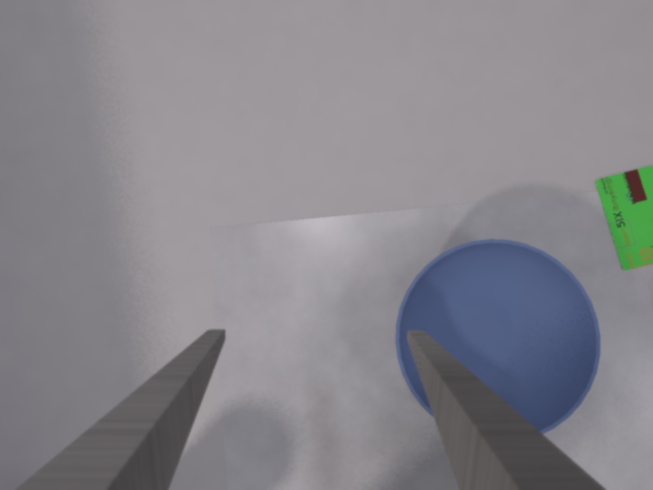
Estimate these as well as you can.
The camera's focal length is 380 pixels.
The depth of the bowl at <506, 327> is 13.5 inches.
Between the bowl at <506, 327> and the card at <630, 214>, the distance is 6.0 inches.
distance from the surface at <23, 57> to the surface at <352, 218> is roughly 14.6 inches
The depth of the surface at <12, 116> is 15.1 inches.
